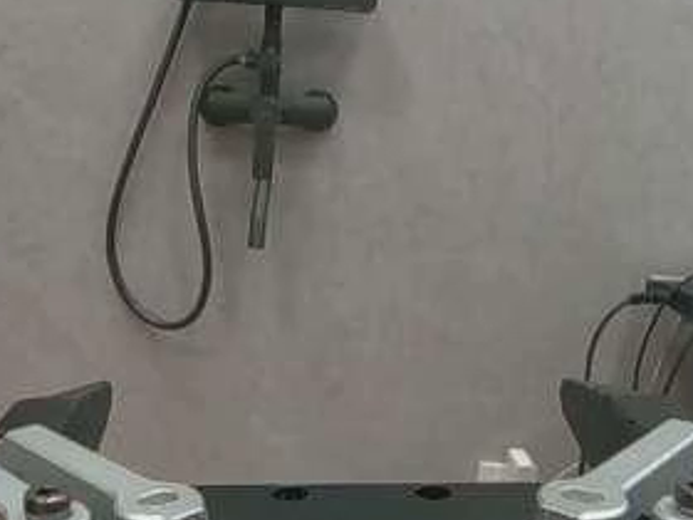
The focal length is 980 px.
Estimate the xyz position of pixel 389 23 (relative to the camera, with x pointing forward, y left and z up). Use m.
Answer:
(1.373, -0.061, 0.335)

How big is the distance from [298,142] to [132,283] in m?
0.319

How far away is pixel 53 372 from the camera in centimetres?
144.8

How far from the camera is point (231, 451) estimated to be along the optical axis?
148.9 centimetres

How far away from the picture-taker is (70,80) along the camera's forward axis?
4.479ft

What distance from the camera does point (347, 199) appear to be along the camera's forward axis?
4.665 ft

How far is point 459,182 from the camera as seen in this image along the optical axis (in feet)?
4.678

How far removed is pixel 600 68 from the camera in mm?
1404

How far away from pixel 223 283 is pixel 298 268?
111 millimetres

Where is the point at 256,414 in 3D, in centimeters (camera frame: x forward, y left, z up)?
(147.9, 13.6, -22.9)

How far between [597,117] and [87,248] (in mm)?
762

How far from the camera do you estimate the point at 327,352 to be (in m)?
1.466

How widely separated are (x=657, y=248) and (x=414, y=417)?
1.423 ft

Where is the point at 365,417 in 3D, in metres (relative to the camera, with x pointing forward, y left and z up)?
(1.489, -0.026, -0.233)

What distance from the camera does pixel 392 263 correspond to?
1.444 meters

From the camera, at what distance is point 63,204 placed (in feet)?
4.595

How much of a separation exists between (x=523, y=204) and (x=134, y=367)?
61.9cm

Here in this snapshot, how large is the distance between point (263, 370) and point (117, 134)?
1.335 feet
